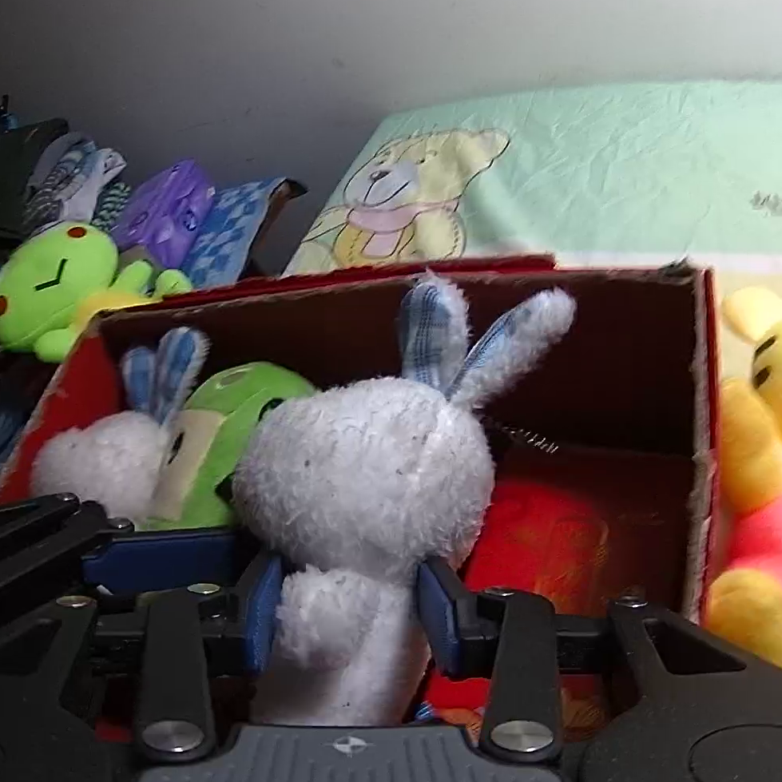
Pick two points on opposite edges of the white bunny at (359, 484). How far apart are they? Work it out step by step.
Physical size: about 5.9 cm
Edge pixels: (251, 439), (477, 534)
Size in the image = sqrt((477 - 251)^2 + (534 - 439)^2) = 245 px
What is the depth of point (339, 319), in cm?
23.2
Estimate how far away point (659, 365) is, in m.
0.18
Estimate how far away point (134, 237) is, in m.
0.55
